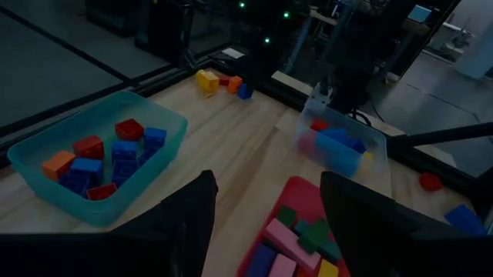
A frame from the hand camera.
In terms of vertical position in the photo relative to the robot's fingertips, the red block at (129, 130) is further up.
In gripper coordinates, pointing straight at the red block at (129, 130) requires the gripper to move down.
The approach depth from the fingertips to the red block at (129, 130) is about 27.5 cm.
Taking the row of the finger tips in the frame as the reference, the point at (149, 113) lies above it.
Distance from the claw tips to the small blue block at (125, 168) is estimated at 28.8 cm.
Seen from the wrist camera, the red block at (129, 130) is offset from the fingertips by 19.8 cm to the left.
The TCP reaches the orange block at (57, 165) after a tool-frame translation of 24.4 cm to the left, 7.5 cm down and 17.6 cm forward.
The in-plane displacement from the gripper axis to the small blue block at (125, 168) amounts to 17.7 cm to the left and 9.4 cm down.
